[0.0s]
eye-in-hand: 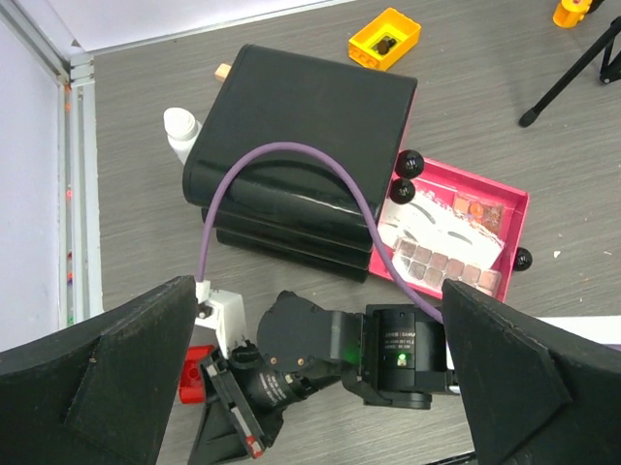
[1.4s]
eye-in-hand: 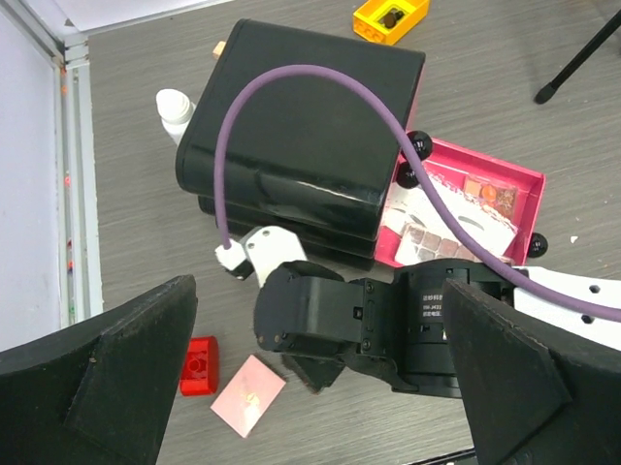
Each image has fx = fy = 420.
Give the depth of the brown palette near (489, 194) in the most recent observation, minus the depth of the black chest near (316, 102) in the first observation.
3.8 in.
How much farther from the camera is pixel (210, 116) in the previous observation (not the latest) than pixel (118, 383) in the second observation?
12.8 in.
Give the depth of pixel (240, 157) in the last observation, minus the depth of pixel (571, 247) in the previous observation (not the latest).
-6.4 in.
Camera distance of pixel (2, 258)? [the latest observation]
19.7 in.
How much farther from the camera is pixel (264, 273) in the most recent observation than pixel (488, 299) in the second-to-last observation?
9.5 in.
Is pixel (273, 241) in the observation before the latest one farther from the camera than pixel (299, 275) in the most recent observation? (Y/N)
Y.
